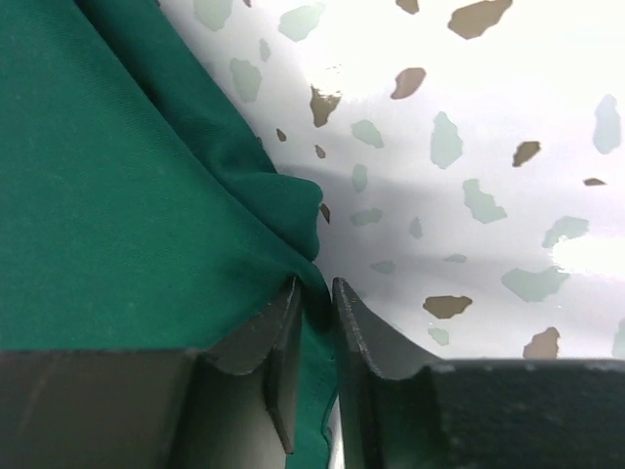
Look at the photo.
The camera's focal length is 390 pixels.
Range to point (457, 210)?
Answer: 14.7 cm
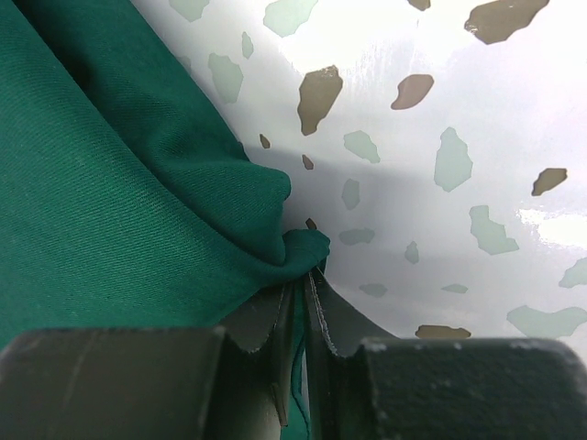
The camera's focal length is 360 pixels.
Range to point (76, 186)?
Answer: 10.4 cm
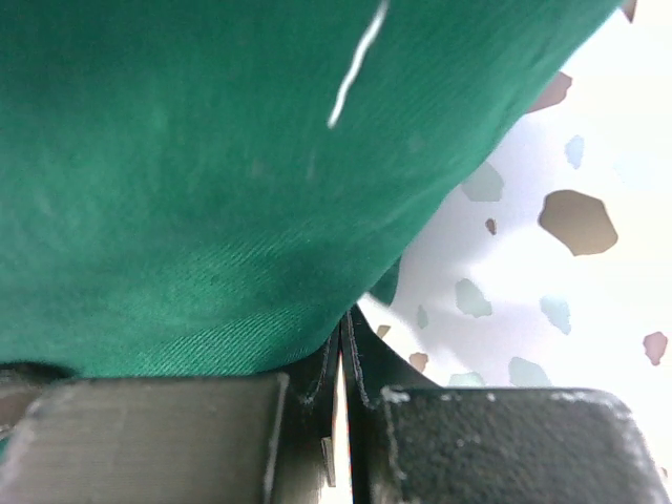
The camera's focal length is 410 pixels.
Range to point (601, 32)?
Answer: 10.1 cm
